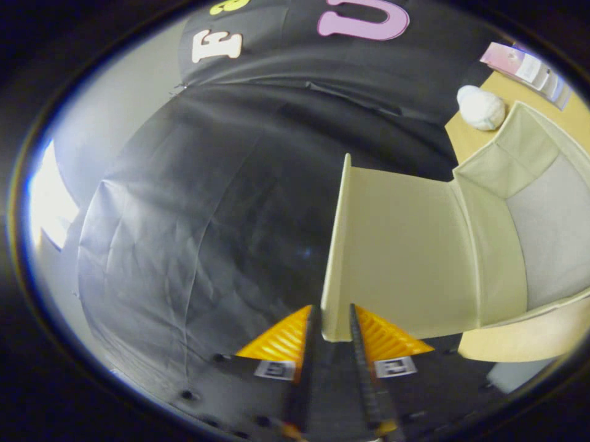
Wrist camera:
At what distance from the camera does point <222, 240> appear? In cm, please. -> 43.5 cm
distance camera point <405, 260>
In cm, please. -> 17.1 cm
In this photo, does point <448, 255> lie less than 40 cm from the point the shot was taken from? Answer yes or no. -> yes
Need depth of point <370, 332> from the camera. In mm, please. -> 91 mm
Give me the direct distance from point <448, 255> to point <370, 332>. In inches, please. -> 5.8 in
